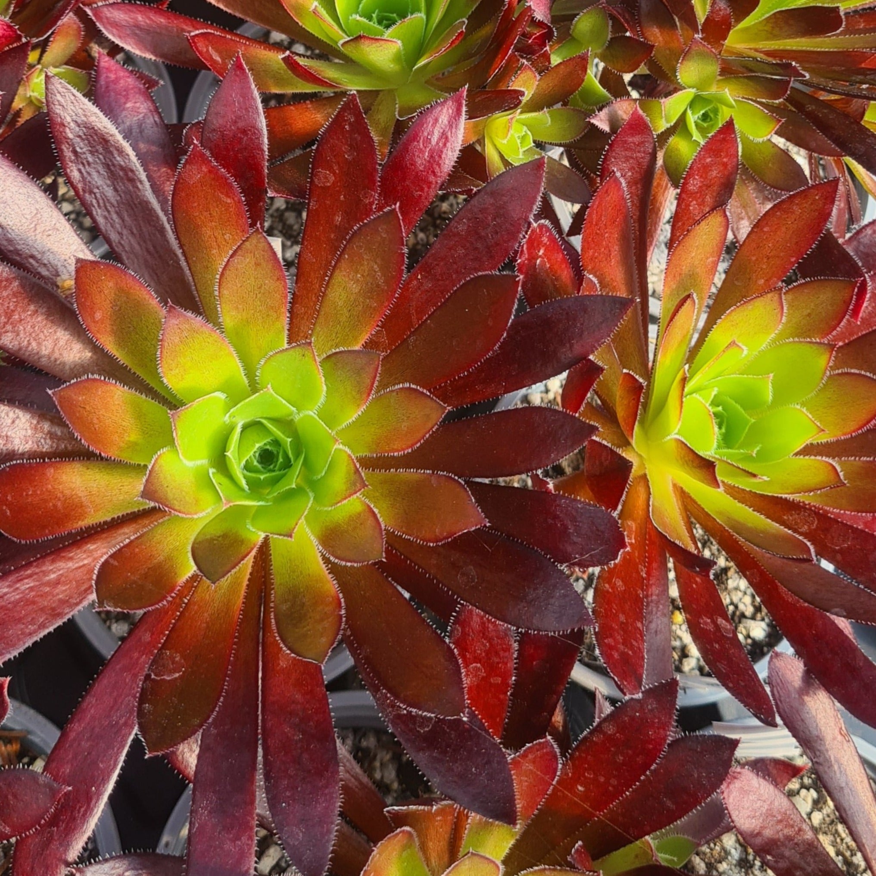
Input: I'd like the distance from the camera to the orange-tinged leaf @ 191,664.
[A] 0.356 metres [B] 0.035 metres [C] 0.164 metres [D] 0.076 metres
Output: [A]
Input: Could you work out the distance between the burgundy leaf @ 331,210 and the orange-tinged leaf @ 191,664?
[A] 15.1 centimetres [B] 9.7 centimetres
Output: [A]
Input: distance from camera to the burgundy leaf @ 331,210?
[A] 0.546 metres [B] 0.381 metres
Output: [B]
